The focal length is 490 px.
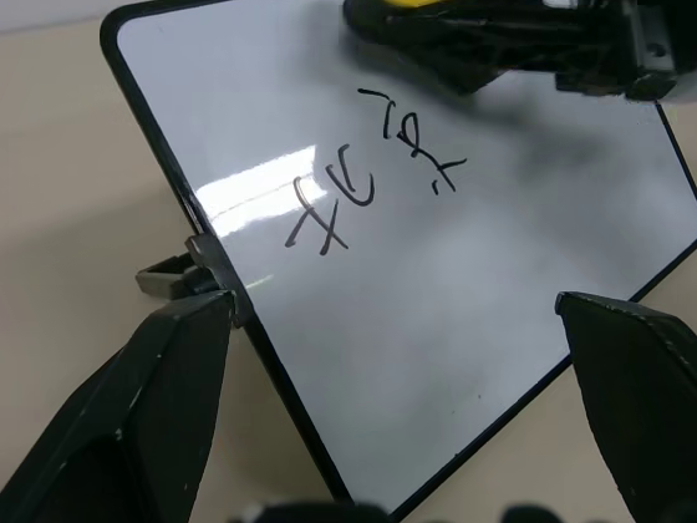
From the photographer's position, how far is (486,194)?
20.5 centimetres

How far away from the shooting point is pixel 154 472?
0.214ft

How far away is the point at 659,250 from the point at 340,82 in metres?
0.196

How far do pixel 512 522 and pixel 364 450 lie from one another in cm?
10.9

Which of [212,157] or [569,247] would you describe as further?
[569,247]

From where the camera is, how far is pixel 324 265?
6.59 inches

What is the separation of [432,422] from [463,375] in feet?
0.074

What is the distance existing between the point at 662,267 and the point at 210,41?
0.811ft

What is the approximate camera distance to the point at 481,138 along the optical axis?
207mm

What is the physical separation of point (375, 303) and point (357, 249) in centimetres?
2.0

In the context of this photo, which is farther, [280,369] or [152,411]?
[280,369]

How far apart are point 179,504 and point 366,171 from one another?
0.435ft

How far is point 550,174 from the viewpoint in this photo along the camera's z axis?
0.733ft

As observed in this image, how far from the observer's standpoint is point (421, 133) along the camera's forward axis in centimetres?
19.4

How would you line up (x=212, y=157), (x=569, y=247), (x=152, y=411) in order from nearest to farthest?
(x=152, y=411), (x=212, y=157), (x=569, y=247)

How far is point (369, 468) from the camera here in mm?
162

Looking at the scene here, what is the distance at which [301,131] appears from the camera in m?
0.172

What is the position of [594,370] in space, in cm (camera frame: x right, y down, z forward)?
(4.6, 2.1, 9.1)

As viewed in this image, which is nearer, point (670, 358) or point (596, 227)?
point (670, 358)

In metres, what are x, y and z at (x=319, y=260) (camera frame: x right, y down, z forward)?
(-0.010, 0.000, 0.167)

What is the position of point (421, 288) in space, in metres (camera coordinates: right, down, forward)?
(0.027, 0.010, 0.185)

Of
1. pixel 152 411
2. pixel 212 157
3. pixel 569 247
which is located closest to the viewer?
pixel 152 411

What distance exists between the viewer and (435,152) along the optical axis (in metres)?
0.196
